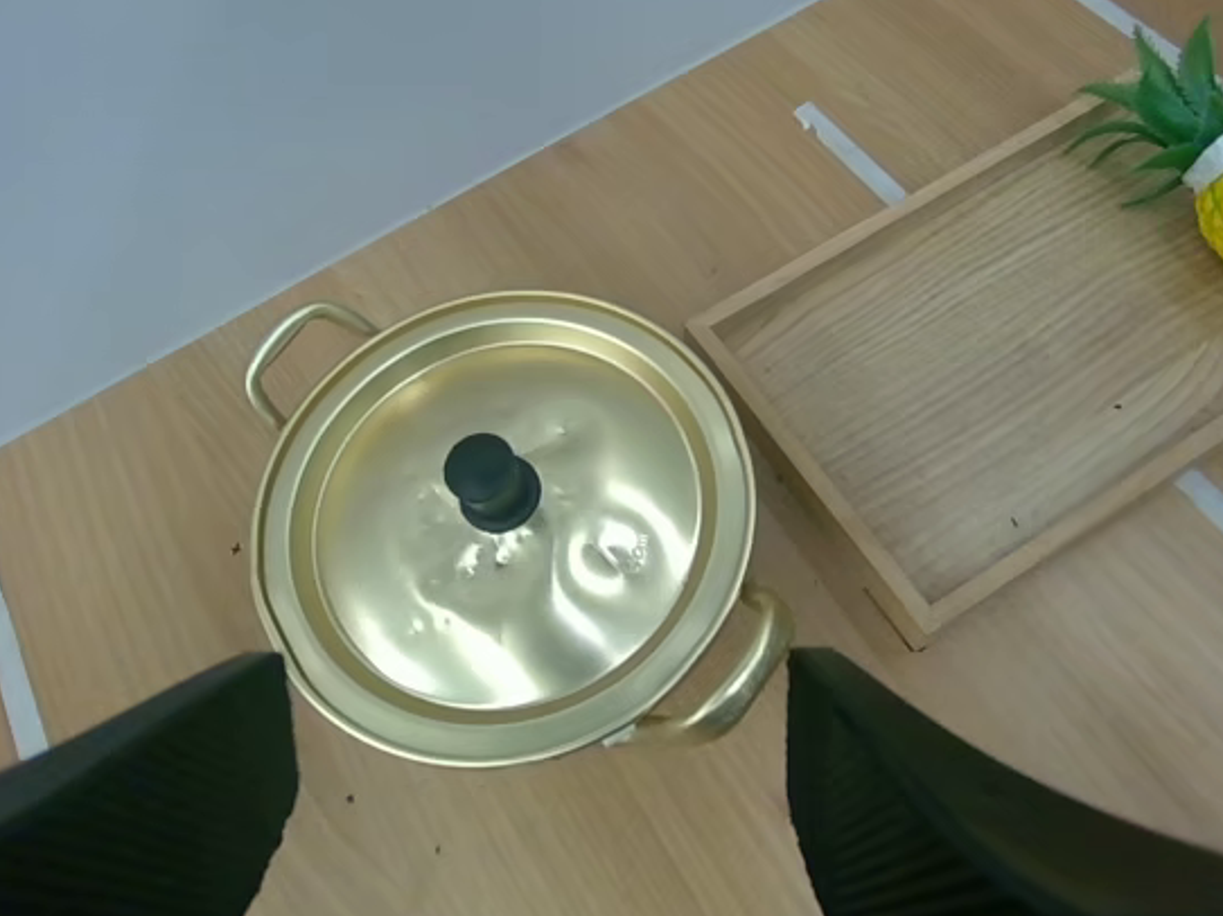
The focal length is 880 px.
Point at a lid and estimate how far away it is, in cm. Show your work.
Position in the image: (572, 540)
Endpoints: (251, 565), (751, 493)
Apparent span = sqrt((751 - 251)^2 + (565 - 493)^2) = 505 px
Actual span: about 16.8 cm
Depth = focal length * actual span / apparent span = 880 * 16.8 / 505 = 29.3 cm
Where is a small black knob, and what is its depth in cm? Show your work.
Position in the image: (493, 479)
Endpoints: (453, 446), (526, 520)
Apparent span = sqrt((526 - 453)^2 + (520 - 446)^2) = 104 px
Actual span: about 3.4 cm
Depth = focal length * actual span / apparent span = 880 * 3.4 / 104 = 28.8 cm
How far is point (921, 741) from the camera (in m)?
0.086
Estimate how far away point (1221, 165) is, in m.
0.346
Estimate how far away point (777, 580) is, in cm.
34.8
